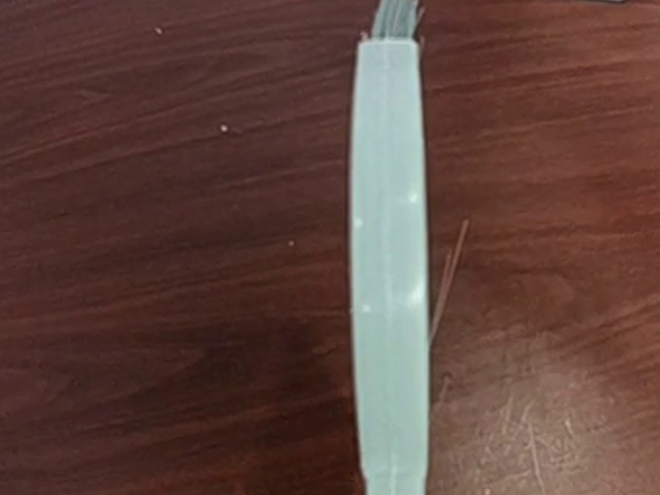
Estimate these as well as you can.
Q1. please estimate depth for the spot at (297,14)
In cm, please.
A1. 42.5 cm

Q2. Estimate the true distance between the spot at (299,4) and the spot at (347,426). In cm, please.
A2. 28.7 cm

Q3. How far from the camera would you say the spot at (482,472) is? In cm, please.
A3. 27.4 cm

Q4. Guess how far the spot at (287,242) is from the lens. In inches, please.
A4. 13.4 in

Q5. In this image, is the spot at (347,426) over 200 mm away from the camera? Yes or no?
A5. yes

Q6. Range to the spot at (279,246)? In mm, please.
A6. 339 mm

